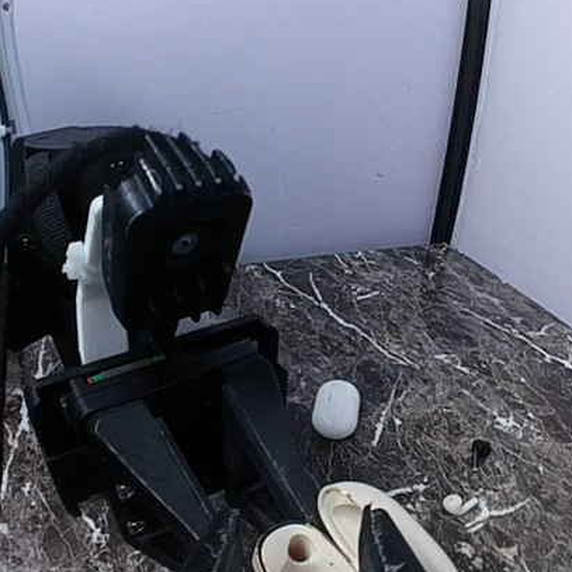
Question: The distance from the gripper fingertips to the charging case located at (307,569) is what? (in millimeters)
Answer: The fingertips are 27mm from the charging case located at (307,569).

